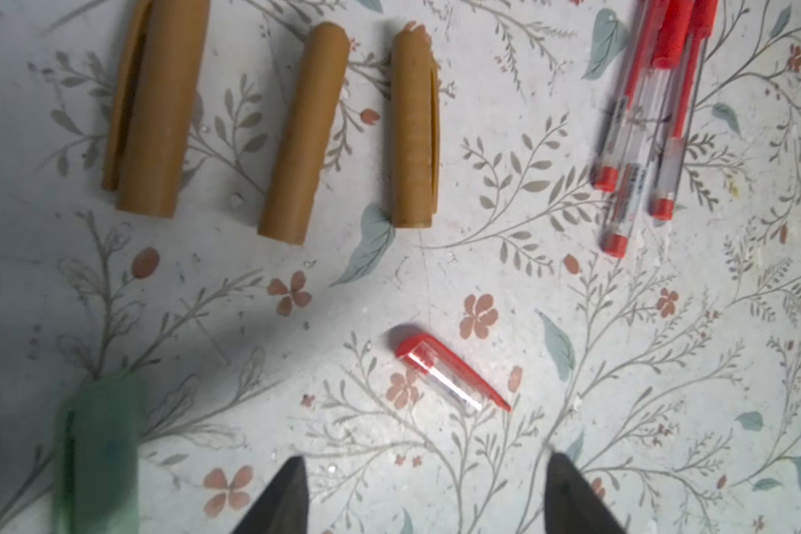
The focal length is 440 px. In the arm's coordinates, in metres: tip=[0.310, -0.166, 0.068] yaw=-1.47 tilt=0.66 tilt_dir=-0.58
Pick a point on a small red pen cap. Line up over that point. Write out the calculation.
Small red pen cap: at (451, 373)
Where the gripper would land: (352, 399)
Offset right in the image ≈ 0.035 m
Offset up in the image ≈ 0.005 m
Image right, in the arm's axes = (cos(yaw), sin(yaw)) = (cos(-1.47), sin(-1.47)) = (0.101, -0.995)
Image up, in the arm's axes = (-sin(yaw), cos(yaw)) = (0.995, 0.101)
Move = offset right · image right + offset up · image up = 0.035 · (0.101, -0.995) + 0.005 · (0.995, 0.101) = (0.009, -0.034) m
Target = tip + move = (0.310, -0.166) + (0.009, -0.034) = (0.319, -0.200) m
Distance to move = √(0.009² + (-0.034)²) = 0.035 m
Lined up before moving (within 0.02 m)? 0.035 ≥ 0.02, so no
